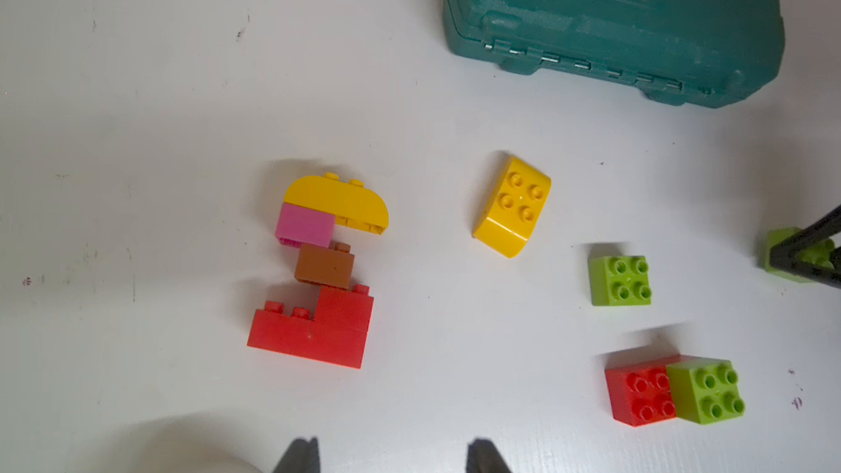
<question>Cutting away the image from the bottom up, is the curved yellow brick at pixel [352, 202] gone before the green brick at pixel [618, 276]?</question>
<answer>No.</answer>
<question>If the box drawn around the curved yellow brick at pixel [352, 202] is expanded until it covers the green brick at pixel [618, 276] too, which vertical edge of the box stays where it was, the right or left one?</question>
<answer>Left.</answer>
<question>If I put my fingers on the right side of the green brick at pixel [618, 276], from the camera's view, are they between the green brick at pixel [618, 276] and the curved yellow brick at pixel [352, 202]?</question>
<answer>No.</answer>
